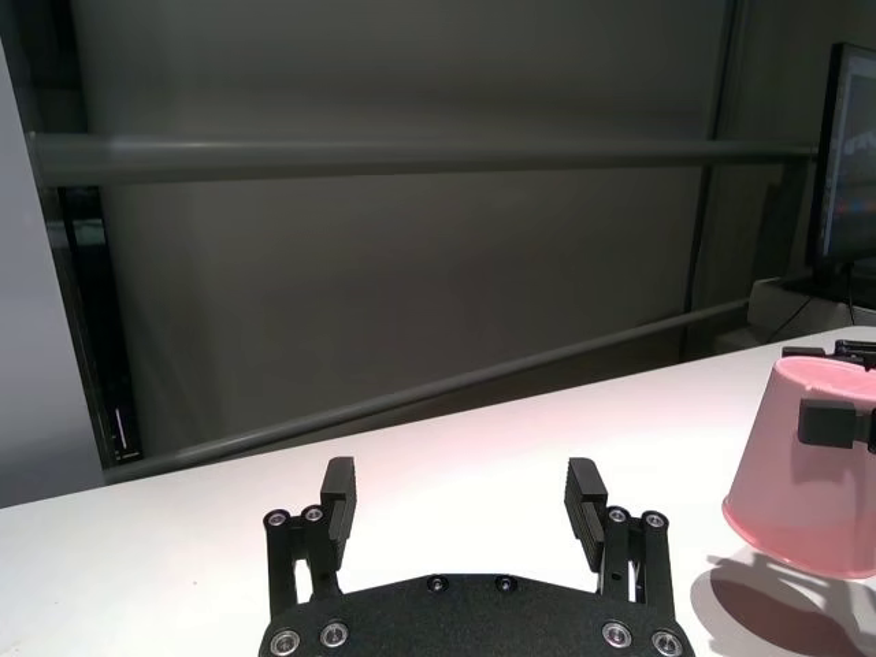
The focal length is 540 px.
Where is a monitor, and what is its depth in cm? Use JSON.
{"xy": [843, 199], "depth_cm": 94.8}
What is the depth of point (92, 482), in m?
0.436
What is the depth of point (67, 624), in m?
0.277
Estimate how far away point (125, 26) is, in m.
0.657
